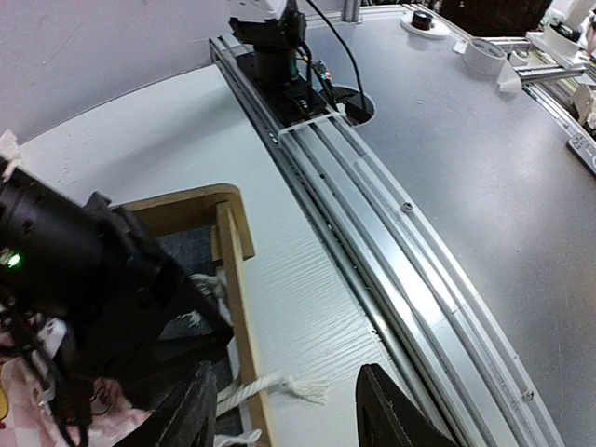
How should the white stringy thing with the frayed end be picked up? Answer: Pinch it gently, away from the frayed end.
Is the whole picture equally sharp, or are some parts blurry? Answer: No, the dark robot arm at the left looks blurry while the table and rails are clearer.
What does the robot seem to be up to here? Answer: It seems to be handling something white and stringy with a frayed end at a tan-edged box on a table.
Compute the depth of the spot at 260,157 in camera coordinates. Report lengths in millimetres. Tell me briefly. Answer: Roughly 394 mm.
Could you estimate how far the spot at 233,244 is from the camera? Report lengths in millimetres. Answer in a sentence. Answer: It's 221 mm away.
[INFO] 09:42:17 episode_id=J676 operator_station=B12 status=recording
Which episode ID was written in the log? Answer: J676
Relative to the camera, is the spot at 534,232 nearer than the spot at 477,126? Write 1 for yes and 0 for no. Answer: 1
